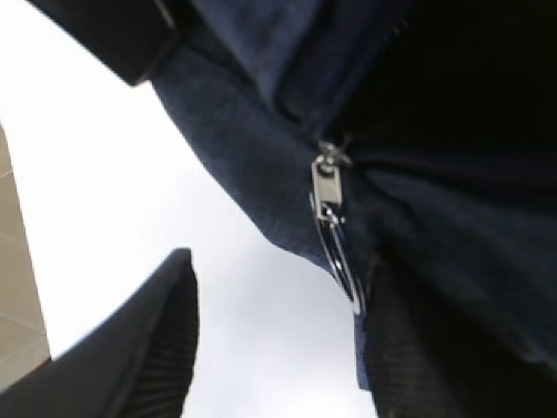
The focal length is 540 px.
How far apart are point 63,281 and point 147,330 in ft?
0.621

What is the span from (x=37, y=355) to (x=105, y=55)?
1.182 metres

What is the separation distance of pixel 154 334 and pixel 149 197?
0.611ft

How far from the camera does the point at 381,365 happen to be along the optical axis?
4.27 inches

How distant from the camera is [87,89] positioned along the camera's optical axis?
0.305m

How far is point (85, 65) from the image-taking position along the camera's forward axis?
0.313 meters

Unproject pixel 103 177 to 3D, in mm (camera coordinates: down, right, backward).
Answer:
(-16, -89, -277)

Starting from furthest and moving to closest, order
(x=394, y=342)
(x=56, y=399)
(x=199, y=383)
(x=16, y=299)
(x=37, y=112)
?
(x=16, y=299)
(x=37, y=112)
(x=199, y=383)
(x=394, y=342)
(x=56, y=399)

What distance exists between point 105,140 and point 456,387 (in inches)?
9.89

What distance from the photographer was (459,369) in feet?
0.246

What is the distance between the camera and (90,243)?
263 mm

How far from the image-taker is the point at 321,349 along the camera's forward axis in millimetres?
216

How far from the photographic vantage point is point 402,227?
105 millimetres

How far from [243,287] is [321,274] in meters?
0.034

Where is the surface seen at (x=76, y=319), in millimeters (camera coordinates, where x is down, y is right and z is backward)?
(48, -89, -246)

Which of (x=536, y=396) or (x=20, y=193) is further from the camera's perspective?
(x=20, y=193)

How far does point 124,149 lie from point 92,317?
87 millimetres

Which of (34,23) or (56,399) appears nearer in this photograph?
(56,399)

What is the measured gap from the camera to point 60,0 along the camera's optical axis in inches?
2.90

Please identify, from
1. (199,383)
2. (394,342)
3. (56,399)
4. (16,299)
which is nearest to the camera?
(56,399)

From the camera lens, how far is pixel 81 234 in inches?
10.47

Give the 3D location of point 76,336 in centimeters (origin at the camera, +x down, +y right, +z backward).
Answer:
(5.5, -8.8, -24.3)

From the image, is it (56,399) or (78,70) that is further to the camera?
(78,70)
